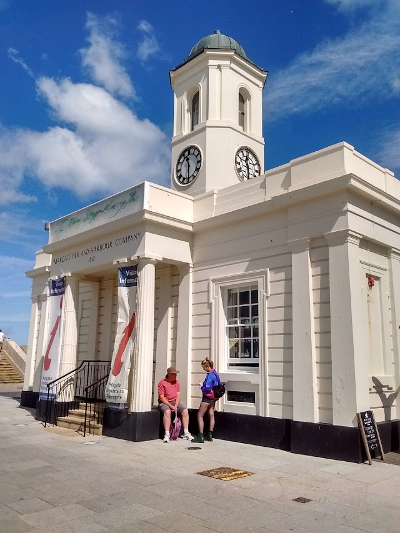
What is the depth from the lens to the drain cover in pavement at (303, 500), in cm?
529.3
